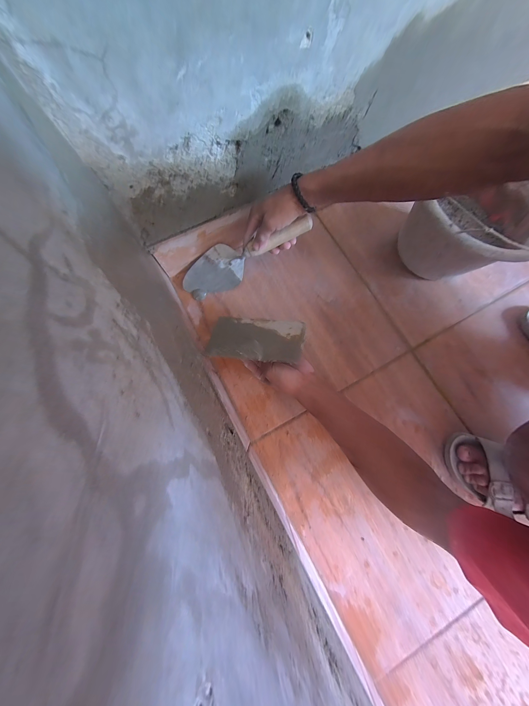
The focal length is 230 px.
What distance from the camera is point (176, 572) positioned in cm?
7.3

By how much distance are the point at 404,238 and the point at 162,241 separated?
1.615ft

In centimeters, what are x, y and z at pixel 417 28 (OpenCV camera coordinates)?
(20.8, -44.0, 31.2)

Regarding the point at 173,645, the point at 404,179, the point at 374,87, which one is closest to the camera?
the point at 173,645

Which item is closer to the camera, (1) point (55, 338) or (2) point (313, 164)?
(1) point (55, 338)

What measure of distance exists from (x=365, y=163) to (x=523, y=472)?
36.1cm

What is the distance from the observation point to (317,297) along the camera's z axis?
1.632ft

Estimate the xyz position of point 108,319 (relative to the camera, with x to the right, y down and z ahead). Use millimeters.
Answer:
(-81, -17, 120)

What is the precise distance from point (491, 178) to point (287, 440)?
0.444 m

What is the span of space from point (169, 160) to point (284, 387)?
1.173 ft

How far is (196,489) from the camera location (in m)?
0.117

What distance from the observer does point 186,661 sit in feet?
0.199

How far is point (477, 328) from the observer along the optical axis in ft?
1.600

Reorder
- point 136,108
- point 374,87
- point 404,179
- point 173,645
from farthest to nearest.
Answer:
point 374,87 → point 404,179 → point 136,108 → point 173,645

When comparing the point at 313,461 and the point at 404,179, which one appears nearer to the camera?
the point at 404,179

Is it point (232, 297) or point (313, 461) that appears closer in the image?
point (313, 461)

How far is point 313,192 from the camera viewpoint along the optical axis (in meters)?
0.341

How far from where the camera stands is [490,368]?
0.466 metres

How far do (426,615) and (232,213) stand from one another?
2.471 ft

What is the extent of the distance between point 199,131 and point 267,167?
0.134m

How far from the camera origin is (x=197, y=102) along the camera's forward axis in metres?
0.268

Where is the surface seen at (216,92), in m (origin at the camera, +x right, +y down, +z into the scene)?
(-0.057, -0.304, 0.270)

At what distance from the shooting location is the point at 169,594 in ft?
0.216
